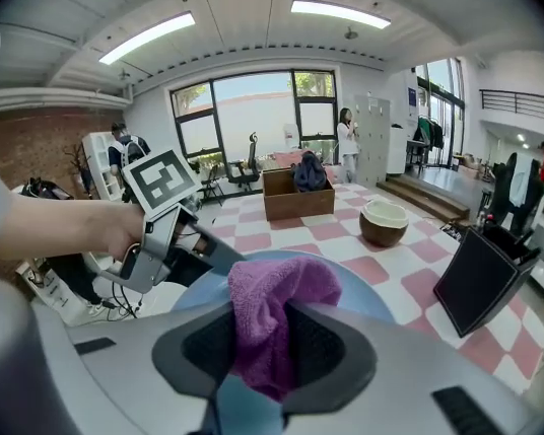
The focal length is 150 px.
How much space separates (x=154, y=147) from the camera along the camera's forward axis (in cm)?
261.2

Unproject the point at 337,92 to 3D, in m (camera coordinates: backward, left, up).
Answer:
(-2.659, -1.405, 2.687)

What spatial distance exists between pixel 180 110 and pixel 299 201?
3721 millimetres

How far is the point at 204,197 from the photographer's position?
3081 millimetres

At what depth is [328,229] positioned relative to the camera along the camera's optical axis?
0.350 m

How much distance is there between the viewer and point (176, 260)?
0.178 meters

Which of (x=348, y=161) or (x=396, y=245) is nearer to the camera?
(x=396, y=245)

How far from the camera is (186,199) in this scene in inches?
6.37

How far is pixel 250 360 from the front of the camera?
81mm

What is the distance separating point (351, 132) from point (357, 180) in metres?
0.966

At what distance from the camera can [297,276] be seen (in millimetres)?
95

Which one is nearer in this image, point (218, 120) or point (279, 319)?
point (279, 319)

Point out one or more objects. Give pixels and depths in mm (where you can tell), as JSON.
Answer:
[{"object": "plate", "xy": [362, 288]}, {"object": "cloth", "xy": [272, 314], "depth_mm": 85}]

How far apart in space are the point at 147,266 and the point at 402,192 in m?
3.389

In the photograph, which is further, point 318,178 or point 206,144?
point 206,144

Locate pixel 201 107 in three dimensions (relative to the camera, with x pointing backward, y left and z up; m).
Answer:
(-2.639, 1.437, 2.287)

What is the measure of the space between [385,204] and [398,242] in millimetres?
87

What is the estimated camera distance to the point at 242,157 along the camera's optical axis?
310.8 centimetres
